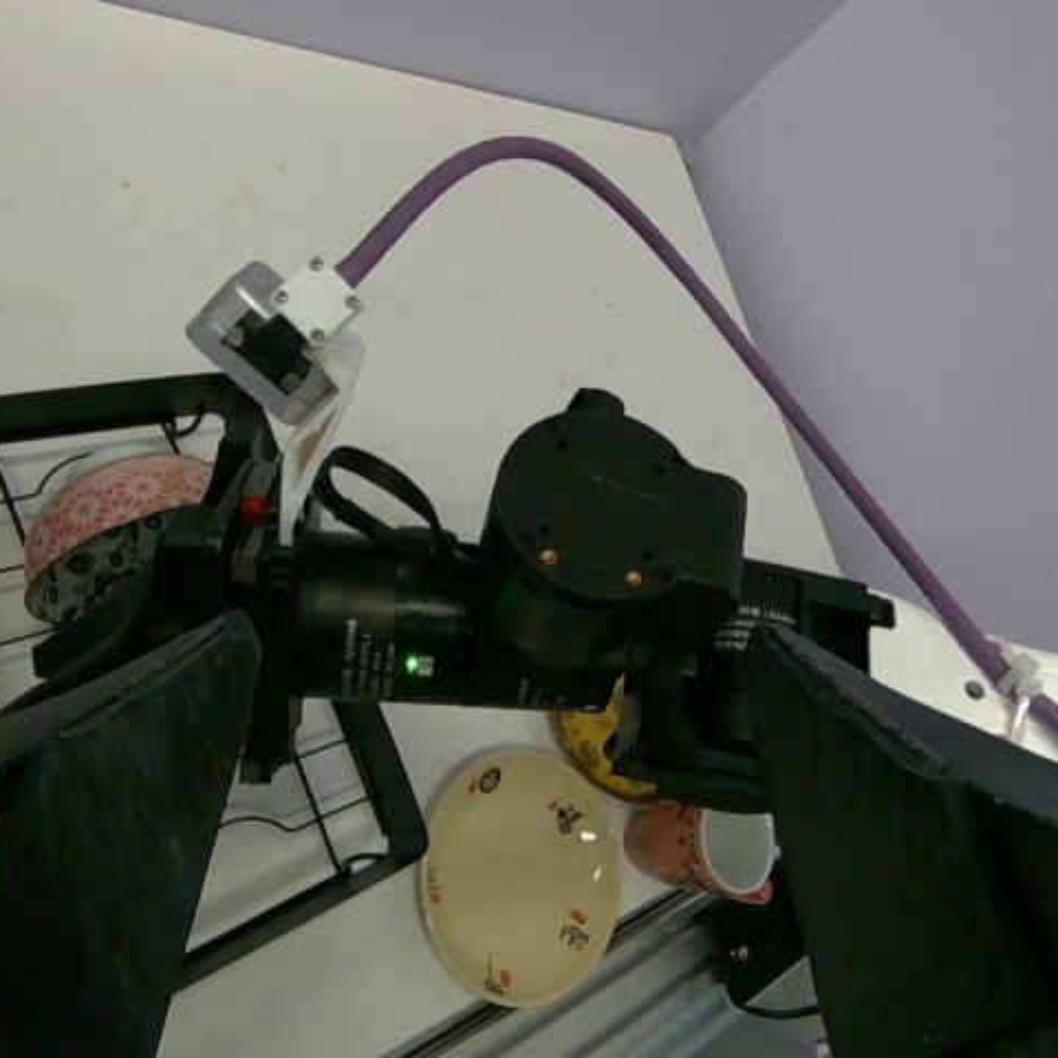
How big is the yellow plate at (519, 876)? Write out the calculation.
True size ≈ 15.2 cm
Opposite edges: (513, 1006), (526, 751)
Apparent size = √((526 − 513)² + (1006 − 751)²) = 255 px
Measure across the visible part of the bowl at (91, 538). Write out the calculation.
True size ≈ 9.8 cm
Opposite edges: (29, 608), (165, 455)
Apparent size = √((165 − 29)² + (608 − 455)²) = 205 px
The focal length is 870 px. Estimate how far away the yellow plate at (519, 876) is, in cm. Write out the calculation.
Depth = focal length × true size / apparent size = 870 × 15.2 / 255 = 51.9 cm
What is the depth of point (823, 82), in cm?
86.6
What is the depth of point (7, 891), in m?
0.080
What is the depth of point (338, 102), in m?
0.685
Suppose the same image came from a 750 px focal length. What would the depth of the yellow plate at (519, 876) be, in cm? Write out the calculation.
Depth = focal length × true size / apparent size = 750 × 15.2 / 255 = 44.7 cm
